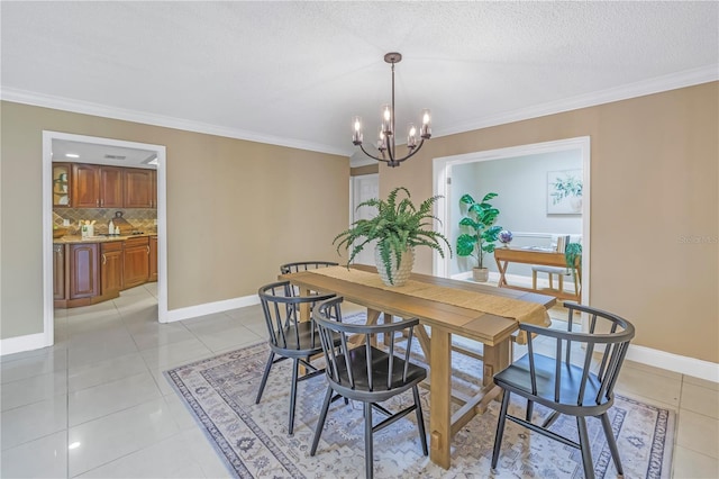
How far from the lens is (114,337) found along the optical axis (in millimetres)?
3387

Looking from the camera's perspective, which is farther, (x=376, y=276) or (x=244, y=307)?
(x=244, y=307)

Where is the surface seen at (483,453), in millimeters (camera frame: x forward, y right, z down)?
(1749, 662, 1142)

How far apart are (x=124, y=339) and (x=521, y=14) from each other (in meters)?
4.29

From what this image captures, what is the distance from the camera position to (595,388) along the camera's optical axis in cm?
158

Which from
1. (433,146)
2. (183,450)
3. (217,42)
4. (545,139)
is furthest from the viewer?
(433,146)

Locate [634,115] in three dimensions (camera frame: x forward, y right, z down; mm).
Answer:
(2830, 2371, -1072)

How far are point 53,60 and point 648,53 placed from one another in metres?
4.20

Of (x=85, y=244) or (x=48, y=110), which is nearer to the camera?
(x=48, y=110)

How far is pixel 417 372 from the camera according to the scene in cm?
174

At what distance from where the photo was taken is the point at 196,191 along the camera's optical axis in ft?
13.3

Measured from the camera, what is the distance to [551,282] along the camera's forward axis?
16.8 ft

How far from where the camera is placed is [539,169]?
19.1ft

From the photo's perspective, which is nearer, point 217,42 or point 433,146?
point 217,42

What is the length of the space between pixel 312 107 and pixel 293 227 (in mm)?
2062

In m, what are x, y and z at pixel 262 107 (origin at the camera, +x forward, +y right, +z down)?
(3.39, -1.01, -1.37)

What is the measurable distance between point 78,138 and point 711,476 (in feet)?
17.3

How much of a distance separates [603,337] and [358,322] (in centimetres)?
277

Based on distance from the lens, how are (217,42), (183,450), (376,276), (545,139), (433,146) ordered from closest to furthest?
(183,450) < (217,42) < (376,276) < (545,139) < (433,146)

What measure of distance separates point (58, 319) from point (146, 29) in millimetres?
3802

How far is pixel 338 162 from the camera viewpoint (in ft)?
18.2

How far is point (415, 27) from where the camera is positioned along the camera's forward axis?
6.44 feet

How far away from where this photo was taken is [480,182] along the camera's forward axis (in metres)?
6.59
